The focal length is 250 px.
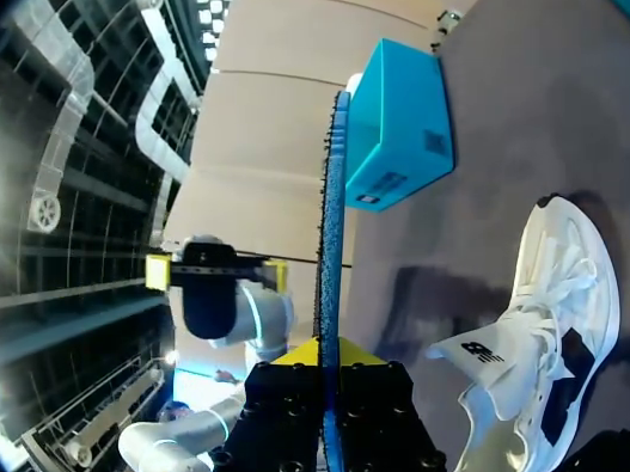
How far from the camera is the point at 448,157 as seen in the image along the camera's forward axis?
1.219ft

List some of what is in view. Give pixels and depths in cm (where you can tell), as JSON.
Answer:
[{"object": "insole", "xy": [331, 226], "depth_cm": 9.1}, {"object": "shoe", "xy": [539, 336]}]

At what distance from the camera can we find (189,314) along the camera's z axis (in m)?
0.242

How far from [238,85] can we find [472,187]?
1914mm

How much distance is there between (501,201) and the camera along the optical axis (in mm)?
259

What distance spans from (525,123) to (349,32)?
1.934 meters

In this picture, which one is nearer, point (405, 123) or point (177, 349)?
point (405, 123)

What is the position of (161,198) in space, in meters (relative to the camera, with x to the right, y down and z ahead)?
(-3.806, -0.947, 5.384)

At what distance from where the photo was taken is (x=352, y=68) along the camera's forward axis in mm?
1670

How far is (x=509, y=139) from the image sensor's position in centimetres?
24.1

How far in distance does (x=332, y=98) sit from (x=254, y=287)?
6.074 ft

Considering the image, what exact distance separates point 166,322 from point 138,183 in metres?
3.807

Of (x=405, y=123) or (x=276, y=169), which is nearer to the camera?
(x=405, y=123)

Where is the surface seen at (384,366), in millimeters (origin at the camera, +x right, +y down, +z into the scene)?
(25, 47, 80)

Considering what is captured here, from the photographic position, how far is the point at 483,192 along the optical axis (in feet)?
0.972

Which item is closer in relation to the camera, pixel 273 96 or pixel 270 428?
pixel 270 428

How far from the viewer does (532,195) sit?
0.205 m

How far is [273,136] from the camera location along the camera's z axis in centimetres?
175.5
